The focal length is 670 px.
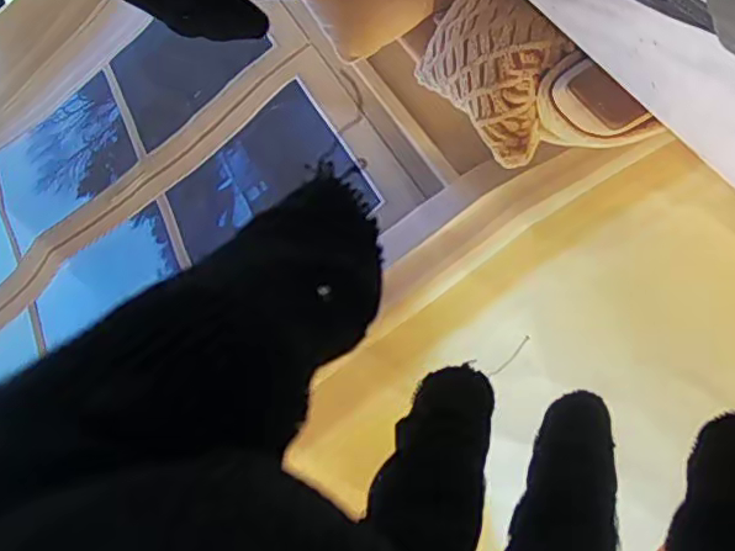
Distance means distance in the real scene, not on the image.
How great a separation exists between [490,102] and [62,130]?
602 millimetres

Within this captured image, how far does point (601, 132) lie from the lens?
611 mm

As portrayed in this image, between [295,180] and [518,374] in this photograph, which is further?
[295,180]

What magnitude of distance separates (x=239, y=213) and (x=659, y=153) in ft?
1.467

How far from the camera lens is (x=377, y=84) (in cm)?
74.5

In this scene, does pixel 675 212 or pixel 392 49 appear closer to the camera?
pixel 675 212

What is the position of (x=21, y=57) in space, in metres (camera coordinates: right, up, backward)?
(-0.490, 0.318, -1.094)

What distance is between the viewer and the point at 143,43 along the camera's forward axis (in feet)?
3.191

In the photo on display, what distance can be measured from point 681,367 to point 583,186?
0.189 m

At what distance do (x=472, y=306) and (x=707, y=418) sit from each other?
0.221 meters

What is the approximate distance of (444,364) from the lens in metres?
0.592

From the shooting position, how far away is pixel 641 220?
1.841 ft

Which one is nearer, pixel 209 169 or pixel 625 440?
pixel 625 440

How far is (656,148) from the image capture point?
23.00 inches

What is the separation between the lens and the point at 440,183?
25.86 inches

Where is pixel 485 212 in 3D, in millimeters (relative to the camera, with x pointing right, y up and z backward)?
(112, 59, -623)

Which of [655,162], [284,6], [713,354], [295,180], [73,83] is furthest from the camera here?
[73,83]

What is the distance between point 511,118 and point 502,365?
0.251m

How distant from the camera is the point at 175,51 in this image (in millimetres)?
934

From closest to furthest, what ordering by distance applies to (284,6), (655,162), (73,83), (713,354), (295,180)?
(713,354), (655,162), (295,180), (284,6), (73,83)

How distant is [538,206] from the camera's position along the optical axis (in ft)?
1.982

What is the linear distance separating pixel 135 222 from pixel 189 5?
61.3cm

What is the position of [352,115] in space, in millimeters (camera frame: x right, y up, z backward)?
(-13, 173, -745)
